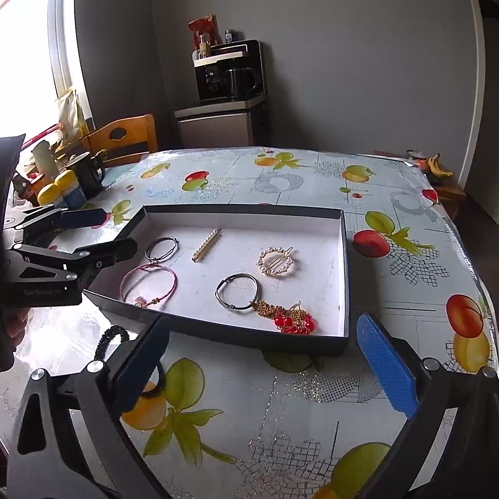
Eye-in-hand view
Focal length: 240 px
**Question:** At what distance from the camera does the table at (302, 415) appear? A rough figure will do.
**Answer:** Somewhere near 154 mm.

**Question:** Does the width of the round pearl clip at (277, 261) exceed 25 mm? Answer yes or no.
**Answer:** yes

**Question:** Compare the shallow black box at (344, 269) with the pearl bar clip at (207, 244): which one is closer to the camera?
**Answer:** the shallow black box

